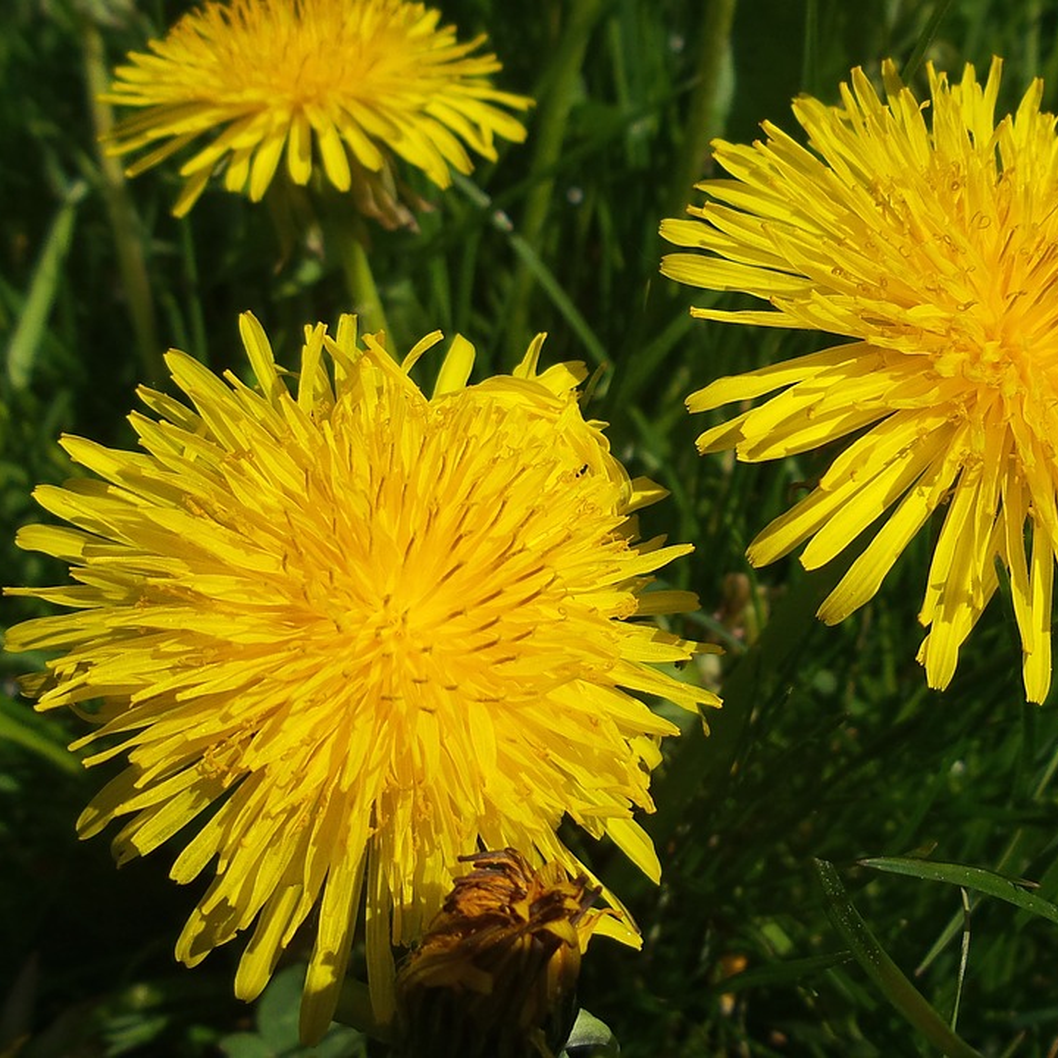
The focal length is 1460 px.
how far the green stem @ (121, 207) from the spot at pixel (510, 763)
Looks like 79 mm.
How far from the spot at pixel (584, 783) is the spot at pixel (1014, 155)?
Straight line: 52 mm.
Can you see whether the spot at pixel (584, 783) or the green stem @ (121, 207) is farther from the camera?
The green stem @ (121, 207), by depth.
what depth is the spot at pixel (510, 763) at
The camera is 86 mm from the spot at pixel (510, 763).
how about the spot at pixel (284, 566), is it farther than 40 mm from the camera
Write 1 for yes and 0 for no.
1
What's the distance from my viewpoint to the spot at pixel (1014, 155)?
I'd estimate 100 mm.
